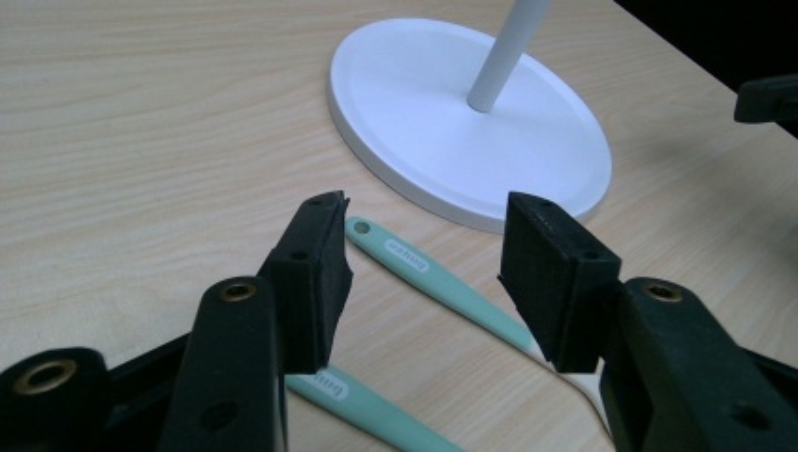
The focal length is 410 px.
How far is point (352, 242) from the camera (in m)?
0.20
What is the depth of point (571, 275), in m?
0.08
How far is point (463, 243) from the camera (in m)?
0.22
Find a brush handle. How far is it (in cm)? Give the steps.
Location: (328, 388)
Opposite edges: (364, 429), (381, 398)
Apparent span = √((381 − 364)² + (429 − 398)²) = 35 px
Physical span ≈ 1.3 cm
Distance = focal length × physical span / apparent span = 410 × 1.3 / 35 = 15.2 cm
